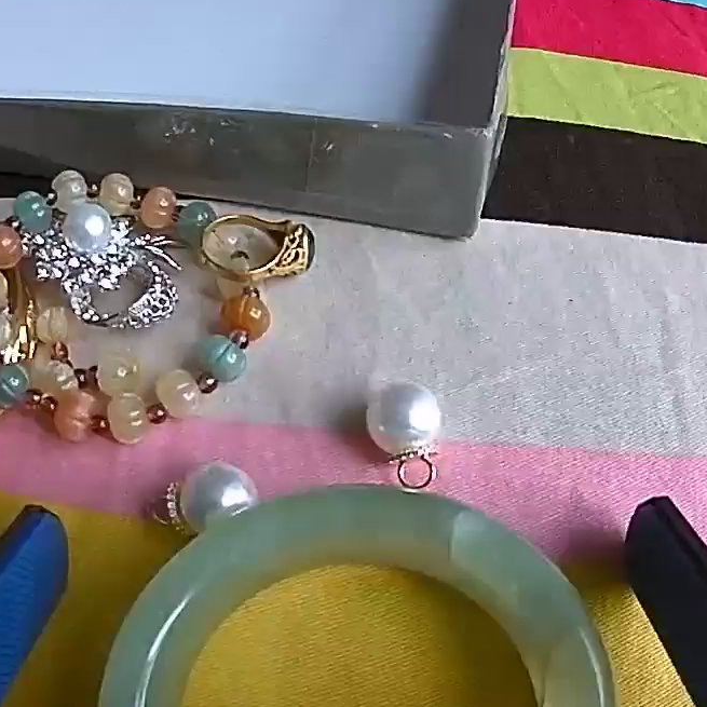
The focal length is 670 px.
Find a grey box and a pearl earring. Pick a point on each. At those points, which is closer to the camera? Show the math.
Grey box: at (281, 45), depth ≈ 20.8 cm
Pearl earring: at (400, 411), depth ≈ 11.8 cm
Comparison: 11.8 < 20.8
Closer to the camera: pearl earring
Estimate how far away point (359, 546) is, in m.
0.10
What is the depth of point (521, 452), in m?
0.12
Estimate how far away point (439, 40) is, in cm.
20.7
